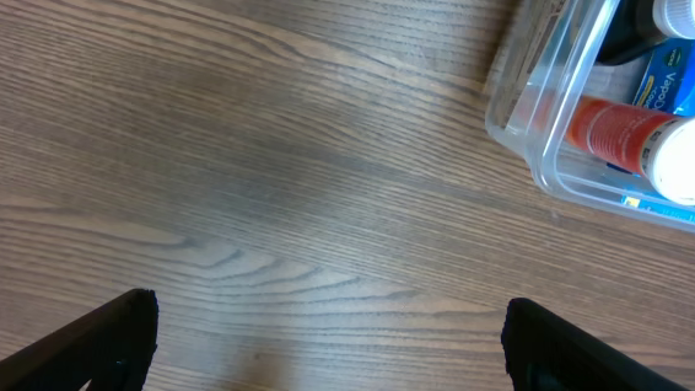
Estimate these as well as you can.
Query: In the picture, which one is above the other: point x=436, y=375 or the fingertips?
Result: the fingertips
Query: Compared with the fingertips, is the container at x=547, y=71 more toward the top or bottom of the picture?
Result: top
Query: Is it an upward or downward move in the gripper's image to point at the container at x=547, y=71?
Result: up
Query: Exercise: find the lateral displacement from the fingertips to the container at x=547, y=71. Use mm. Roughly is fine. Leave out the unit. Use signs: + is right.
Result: +108
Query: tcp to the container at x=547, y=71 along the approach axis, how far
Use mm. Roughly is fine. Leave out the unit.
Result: 128
